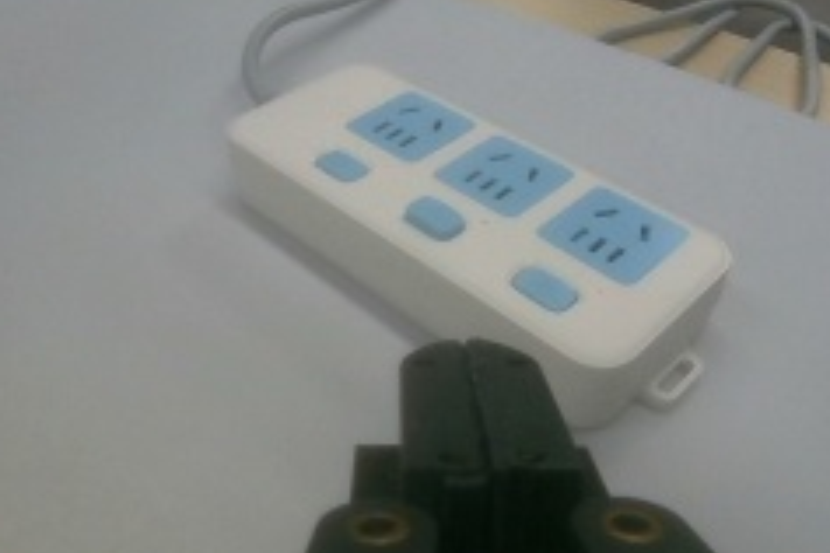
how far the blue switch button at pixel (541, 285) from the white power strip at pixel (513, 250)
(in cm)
About 1.6 cm.
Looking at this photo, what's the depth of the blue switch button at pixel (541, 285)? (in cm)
About 21.3 cm.
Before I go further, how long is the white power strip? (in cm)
About 17.3 cm.
